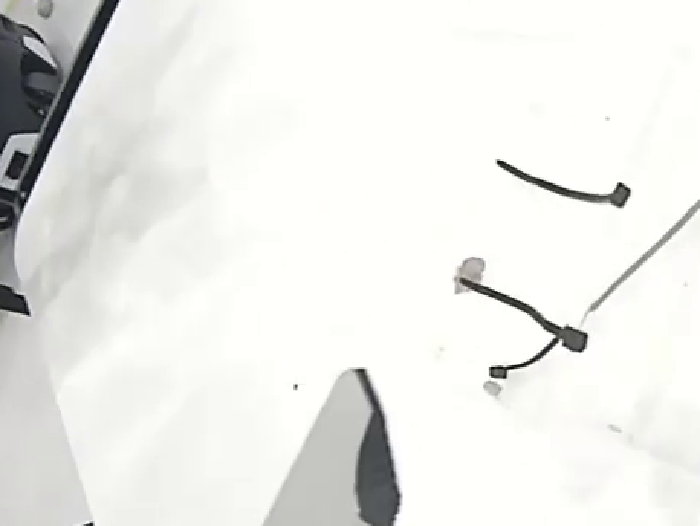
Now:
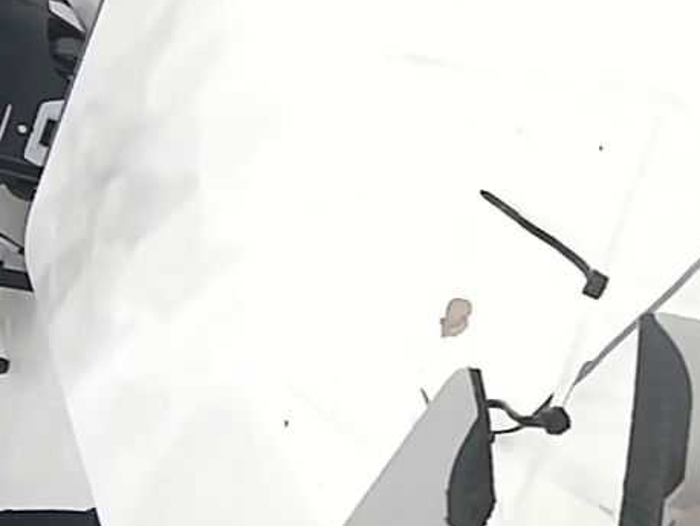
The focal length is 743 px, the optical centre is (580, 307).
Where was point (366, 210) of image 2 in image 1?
[382, 185]
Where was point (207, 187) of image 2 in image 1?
[218, 176]
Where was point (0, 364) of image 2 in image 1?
out of view
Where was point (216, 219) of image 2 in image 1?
[227, 205]
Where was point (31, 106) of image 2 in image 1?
out of view
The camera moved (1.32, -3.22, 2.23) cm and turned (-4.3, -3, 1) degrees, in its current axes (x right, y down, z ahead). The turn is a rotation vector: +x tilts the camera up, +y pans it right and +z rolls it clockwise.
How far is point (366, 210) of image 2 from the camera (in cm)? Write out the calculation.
In image 1: (382, 185)
Lens distortion: small
Without the rotation = (382, 185) rotated by (4.3, 3, -1) degrees = (418, 132)
Disparity in y = 132 − 210 = -78 px
Pixels from centre = 132 − 307 = -175 px
Depth = (focal length × move down − pixels from centre × move ahead) ÷ disparity = (743 × (-3.22) − (-175) × 2.23) ÷ (-78) = (-2392.46 − (-390.25)) ÷ (-78) = -2002.21 ÷ (-78) = 25.7 cm
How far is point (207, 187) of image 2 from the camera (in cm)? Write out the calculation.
In image 1: (218, 176)
Lens distortion: small
Without the rotation = (218, 176) rotated by (4.3, 3, -1) degrees = (257, 127)
Disparity in y = 127 − 187 = -60 px
Pixels from centre = 127 − 307 = -180 px
Depth = (focal length × move down − pixels from centre × move ahead) ÷ disparity = (743 × (-3.22) − (-180) × 2.23) ÷ (-60) = (-2392.46 − (-401.4)) ÷ (-60) = -1991.06 ÷ (-60) = 33.2 cm
